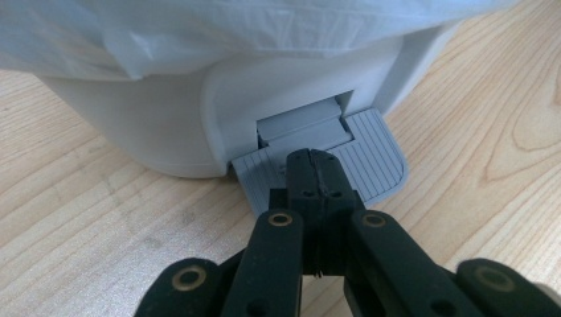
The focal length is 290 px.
Looking at pixel <498, 89> and pixel <240, 101>, the camera sits closer to pixel <240, 101>.
Pixel <119, 256> sits 10.8 centimeters from the camera.
In this image, the depth of pixel <517, 143> is roughly 13.8 centimeters.
